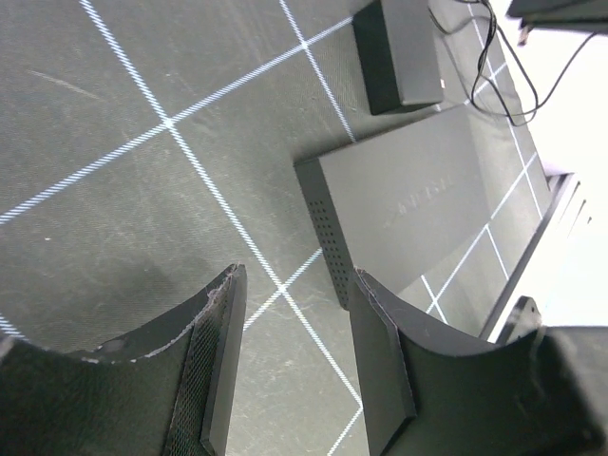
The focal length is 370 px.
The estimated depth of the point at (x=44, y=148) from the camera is 15.2cm.
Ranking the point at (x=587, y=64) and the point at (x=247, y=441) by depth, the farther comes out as the point at (x=587, y=64).
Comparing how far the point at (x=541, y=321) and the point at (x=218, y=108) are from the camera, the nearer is the point at (x=218, y=108).
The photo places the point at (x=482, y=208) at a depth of 30.2cm.
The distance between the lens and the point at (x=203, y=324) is 8.8cm.
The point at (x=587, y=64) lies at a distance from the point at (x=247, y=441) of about 47.6cm.
